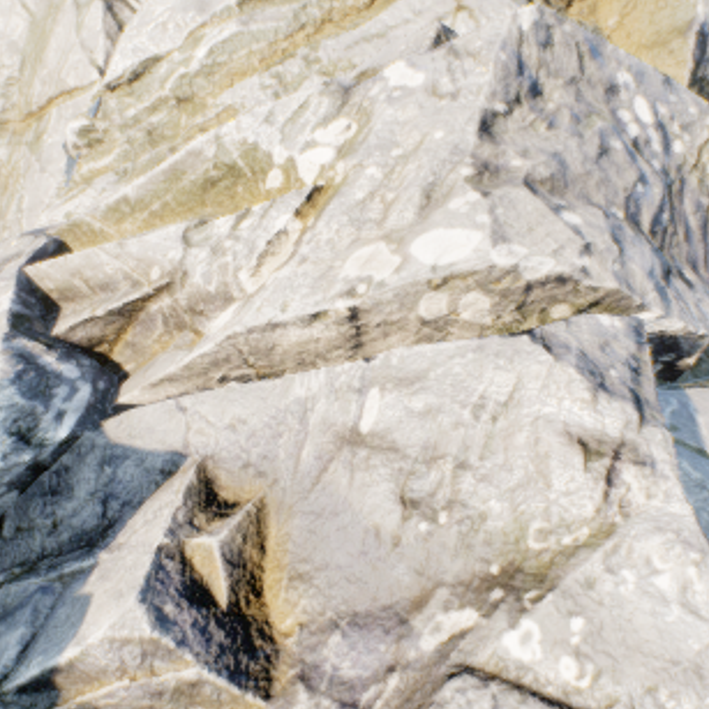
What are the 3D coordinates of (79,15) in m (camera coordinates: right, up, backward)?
(-6.76, 8.28, -18.12)

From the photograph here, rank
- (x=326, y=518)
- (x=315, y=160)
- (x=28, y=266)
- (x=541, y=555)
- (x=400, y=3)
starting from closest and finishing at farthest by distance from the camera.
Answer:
(x=541, y=555)
(x=326, y=518)
(x=315, y=160)
(x=28, y=266)
(x=400, y=3)

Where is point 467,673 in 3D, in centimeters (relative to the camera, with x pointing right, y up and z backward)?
(77, -220, -504)

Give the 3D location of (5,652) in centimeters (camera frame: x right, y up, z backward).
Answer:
(-323, -276, -660)

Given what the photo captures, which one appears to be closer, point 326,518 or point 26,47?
point 326,518

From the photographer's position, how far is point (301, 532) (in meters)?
6.86

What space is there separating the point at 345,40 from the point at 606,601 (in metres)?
13.1

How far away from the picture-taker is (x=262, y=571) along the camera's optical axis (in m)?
6.85

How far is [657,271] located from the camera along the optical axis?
978cm

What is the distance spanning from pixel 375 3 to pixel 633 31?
640 cm

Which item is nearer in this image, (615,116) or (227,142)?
(227,142)

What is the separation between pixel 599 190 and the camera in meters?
9.98

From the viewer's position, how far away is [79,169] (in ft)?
54.6

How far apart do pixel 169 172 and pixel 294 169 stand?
2.13m

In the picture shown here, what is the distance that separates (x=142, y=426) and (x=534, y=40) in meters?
7.36

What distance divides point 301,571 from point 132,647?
1.63m

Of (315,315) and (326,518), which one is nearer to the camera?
(326,518)

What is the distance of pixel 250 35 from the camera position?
16148 millimetres

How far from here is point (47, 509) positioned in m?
8.43

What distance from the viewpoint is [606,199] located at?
32.9 feet

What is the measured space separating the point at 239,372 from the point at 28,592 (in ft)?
11.1

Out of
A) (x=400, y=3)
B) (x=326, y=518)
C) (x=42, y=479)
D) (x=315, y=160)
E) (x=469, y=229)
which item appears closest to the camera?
(x=326, y=518)

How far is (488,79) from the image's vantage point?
955cm
